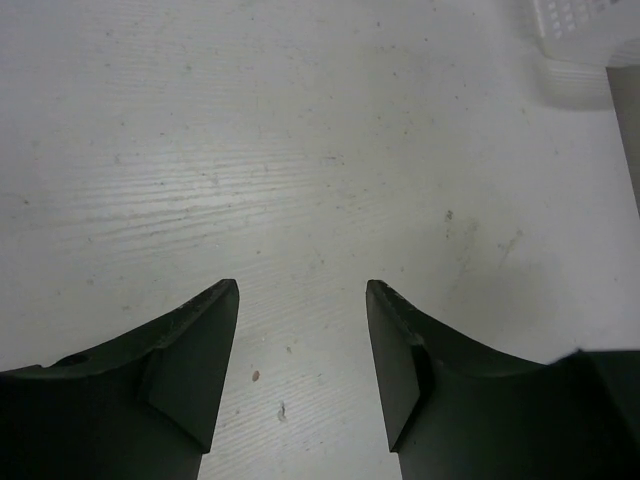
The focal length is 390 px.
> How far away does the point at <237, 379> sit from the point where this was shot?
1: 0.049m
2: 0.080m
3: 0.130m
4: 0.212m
4
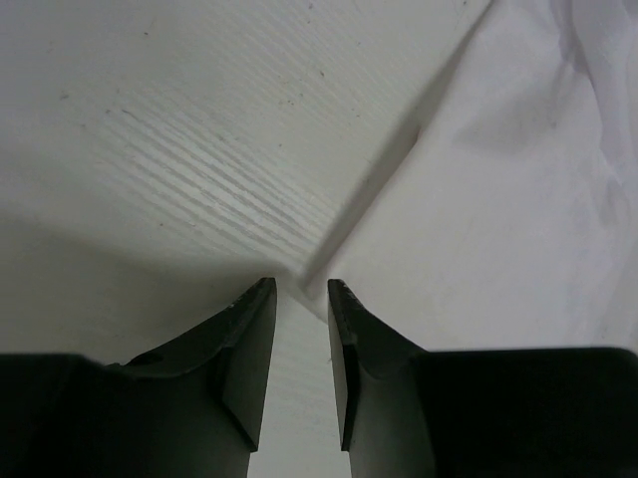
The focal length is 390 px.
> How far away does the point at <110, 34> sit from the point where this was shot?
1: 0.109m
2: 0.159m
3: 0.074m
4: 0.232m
1
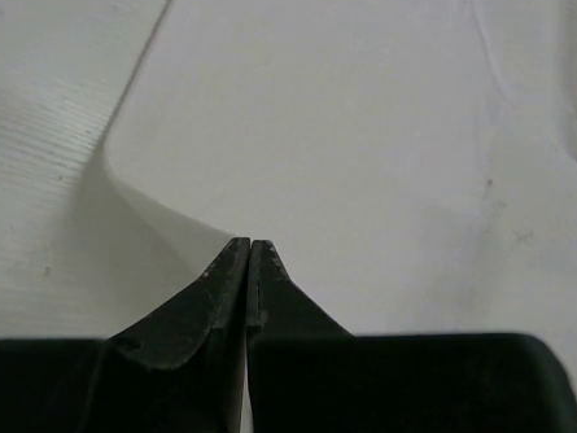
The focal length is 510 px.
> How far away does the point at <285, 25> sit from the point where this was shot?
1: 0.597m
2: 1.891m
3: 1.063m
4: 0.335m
4
